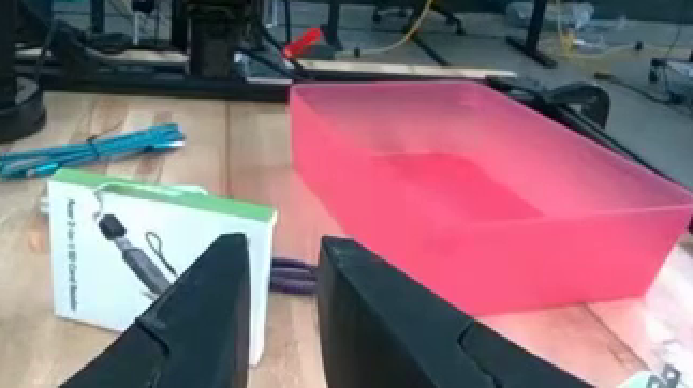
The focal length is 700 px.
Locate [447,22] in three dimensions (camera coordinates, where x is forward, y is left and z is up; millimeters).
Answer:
(5098, -694, 1220)

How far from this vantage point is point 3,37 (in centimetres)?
59.6

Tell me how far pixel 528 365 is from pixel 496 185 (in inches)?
22.14

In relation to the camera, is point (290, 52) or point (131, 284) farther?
point (290, 52)

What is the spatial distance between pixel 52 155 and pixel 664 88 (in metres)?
4.144

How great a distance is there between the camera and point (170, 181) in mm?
542

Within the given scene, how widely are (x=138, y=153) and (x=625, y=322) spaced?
0.381 metres

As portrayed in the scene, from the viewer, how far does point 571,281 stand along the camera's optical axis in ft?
1.455

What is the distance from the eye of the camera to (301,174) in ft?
1.922

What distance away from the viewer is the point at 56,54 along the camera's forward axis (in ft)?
2.271

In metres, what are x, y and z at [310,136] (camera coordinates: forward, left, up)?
(0.551, 0.030, 0.045)

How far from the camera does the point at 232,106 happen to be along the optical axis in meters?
0.723

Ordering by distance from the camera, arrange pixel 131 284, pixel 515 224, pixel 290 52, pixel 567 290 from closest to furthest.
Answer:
pixel 131 284 < pixel 515 224 < pixel 567 290 < pixel 290 52

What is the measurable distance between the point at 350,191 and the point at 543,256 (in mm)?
133

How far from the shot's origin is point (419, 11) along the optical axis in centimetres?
486.7

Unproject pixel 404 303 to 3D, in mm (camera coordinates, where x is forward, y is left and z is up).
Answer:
(84, -6, -12)

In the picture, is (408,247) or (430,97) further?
(430,97)

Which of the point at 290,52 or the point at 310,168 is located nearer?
the point at 310,168

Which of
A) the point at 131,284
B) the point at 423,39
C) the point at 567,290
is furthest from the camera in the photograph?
the point at 423,39

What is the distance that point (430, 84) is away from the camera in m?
0.648

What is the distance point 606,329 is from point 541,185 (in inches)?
6.48

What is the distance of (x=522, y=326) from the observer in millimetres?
431

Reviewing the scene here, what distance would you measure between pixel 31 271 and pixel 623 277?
359 millimetres
